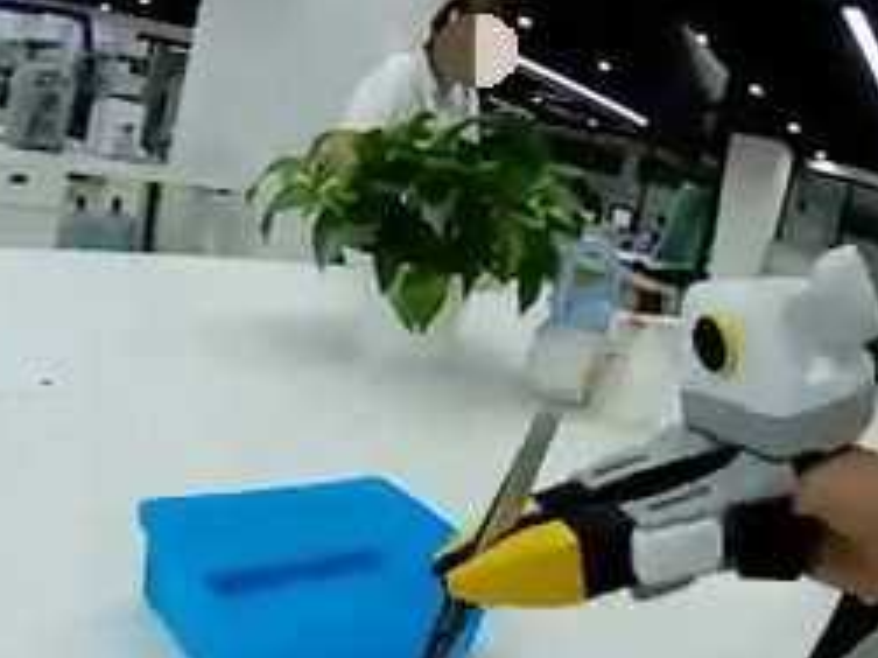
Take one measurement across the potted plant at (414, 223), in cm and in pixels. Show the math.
Physical span ≈ 33.3 cm
Opposite edges: (311, 251), (571, 182)
Apparent span = √((571 − 311)² + (251 − 182)²) = 269 px
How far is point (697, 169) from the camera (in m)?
2.080
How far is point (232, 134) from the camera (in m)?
3.484
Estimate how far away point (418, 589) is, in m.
0.416
